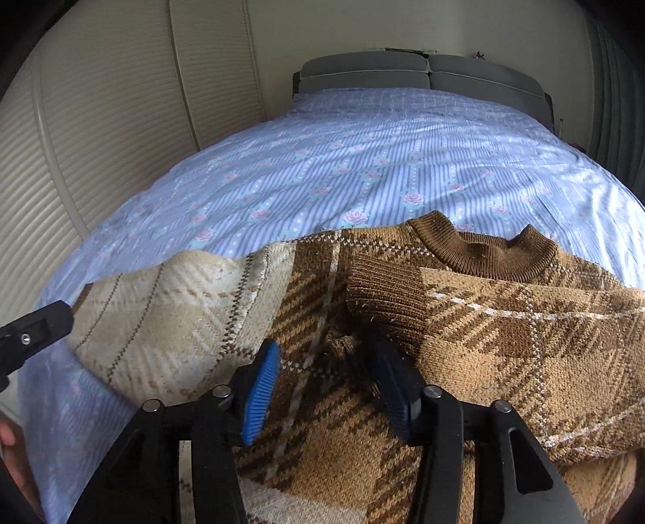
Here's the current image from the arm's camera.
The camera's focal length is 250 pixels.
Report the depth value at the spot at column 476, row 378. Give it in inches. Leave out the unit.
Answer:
4
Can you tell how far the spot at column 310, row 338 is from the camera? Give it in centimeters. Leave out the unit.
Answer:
15
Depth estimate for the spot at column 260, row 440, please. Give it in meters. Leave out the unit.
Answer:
0.11
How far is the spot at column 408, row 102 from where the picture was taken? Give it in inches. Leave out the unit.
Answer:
36
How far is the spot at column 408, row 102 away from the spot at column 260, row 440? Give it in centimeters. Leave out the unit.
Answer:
128
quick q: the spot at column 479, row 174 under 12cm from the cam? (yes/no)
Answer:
no
